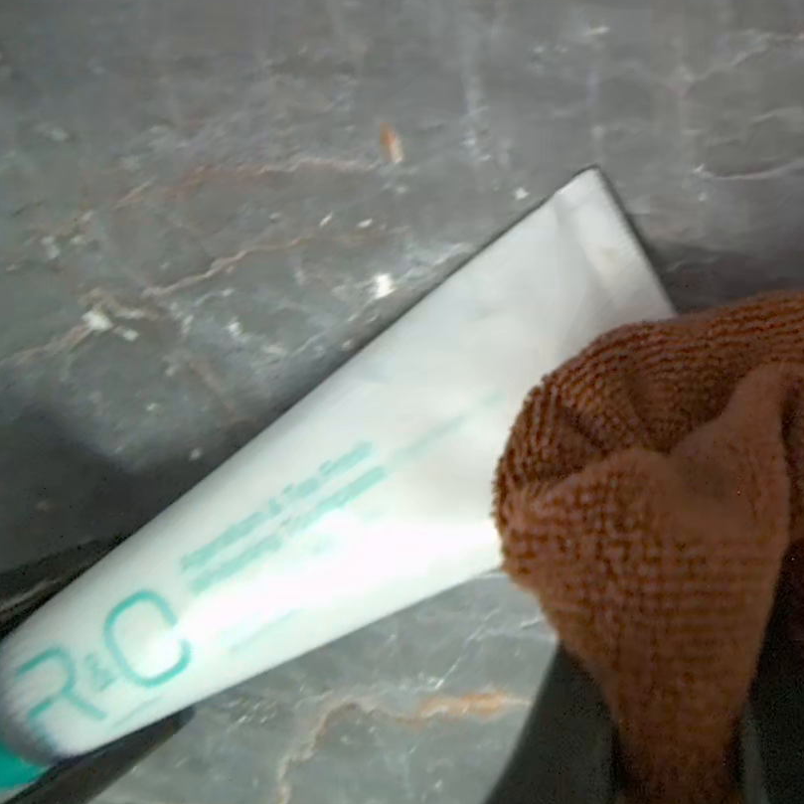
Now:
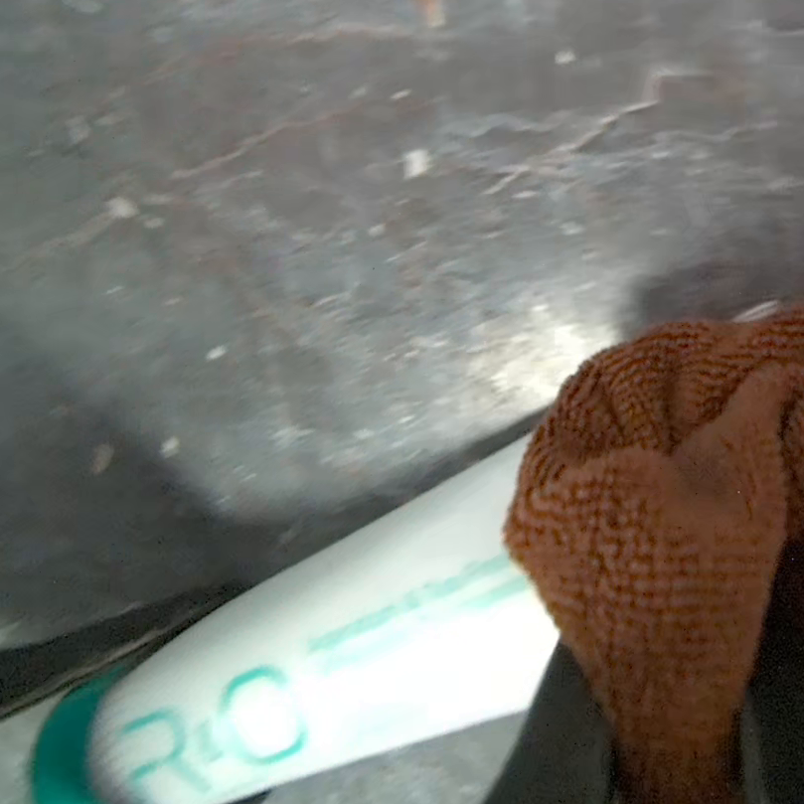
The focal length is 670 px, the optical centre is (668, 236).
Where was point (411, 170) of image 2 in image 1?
[378, 292]
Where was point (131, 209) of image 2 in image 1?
[107, 322]
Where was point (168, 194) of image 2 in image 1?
[142, 309]
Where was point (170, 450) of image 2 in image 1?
hidden
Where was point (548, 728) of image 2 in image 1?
on the gripper
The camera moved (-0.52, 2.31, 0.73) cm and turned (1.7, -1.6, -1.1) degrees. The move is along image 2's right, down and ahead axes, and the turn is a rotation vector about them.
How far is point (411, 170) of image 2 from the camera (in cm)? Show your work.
In image 1: (378, 292)
Lens distortion: small
Corrected for the turn = (378, 292) rotated by (-1.7, 1.6, 1.1) degrees = (398, 306)
Disparity in y = 306 - 170 = 136 px
Pixels from centre = 306 - 236 = 70 px
Depth = (focal length * move down - pixels from centre * move ahead) / disparity = (670 * 2.31 - 70 * 0.73) / 136 = (1547.7 - 51.1) / 136 = 1496.6 / 136 = 11.0 cm
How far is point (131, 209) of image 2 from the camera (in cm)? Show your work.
In image 1: (107, 322)
Lens distortion: small
Corrected for the turn = (107, 322) rotated by (-1.7, 1.6, 1.1) degrees = (134, 330)
Disparity in y = 330 - 209 = 121 px
Pixels from centre = 330 - 236 = 94 px
Depth = (focal length * move down - pixels from centre * move ahead) / disparity = (670 * 2.31 - 94 * 0.73) / 121 = (1547.7 - 68.62) / 121 = 1479.08 / 121 = 12.2 cm
